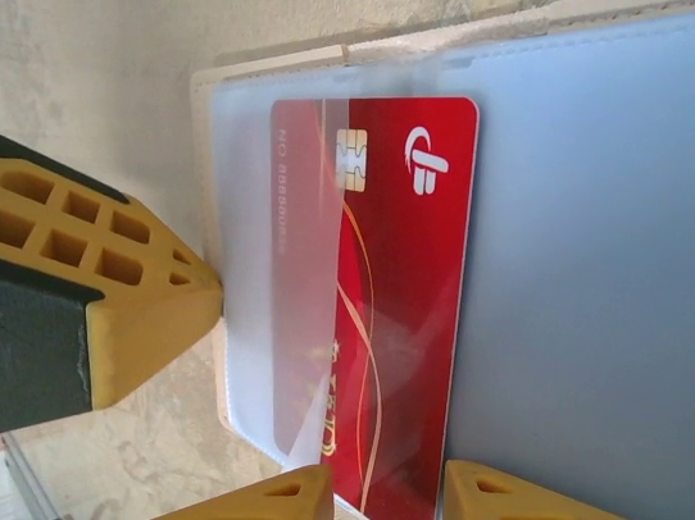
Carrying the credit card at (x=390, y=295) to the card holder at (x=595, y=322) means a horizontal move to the right in the frame.
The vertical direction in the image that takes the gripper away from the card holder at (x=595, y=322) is down.
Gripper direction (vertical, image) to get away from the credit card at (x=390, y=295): down.
